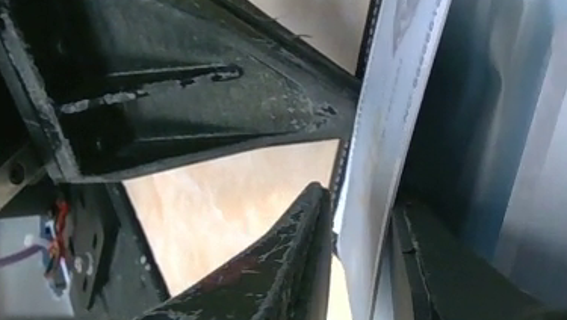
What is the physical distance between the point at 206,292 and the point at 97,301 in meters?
0.348

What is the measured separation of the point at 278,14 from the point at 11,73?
92 millimetres

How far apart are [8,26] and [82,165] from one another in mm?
42

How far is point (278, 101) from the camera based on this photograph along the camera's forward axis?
0.180 metres

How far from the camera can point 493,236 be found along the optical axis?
13.4 cm

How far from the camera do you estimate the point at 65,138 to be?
0.604ft

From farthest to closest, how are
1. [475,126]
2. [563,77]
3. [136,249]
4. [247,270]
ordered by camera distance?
[136,249], [475,126], [563,77], [247,270]

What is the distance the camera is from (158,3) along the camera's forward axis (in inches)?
6.51

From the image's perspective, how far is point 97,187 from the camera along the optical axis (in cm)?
41.0

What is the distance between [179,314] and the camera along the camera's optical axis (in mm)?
80

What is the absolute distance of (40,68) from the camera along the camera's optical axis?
0.174 metres

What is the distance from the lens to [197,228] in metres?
0.302

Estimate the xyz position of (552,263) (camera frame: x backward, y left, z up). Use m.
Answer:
(-0.123, -0.052, -0.020)

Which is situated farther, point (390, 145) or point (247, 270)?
point (390, 145)

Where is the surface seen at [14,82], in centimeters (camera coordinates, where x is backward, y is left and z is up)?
(-17.8, 6.8, 2.0)

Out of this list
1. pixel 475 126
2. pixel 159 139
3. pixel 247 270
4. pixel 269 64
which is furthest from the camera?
pixel 159 139

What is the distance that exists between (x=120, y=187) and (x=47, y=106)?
220 mm

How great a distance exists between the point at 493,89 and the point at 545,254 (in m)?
0.035

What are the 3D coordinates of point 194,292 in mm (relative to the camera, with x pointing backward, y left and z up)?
(-91, 11, -17)

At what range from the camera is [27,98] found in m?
0.180

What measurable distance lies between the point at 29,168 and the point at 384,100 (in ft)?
0.342

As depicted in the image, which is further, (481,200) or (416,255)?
(481,200)

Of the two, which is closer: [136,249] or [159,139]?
[159,139]
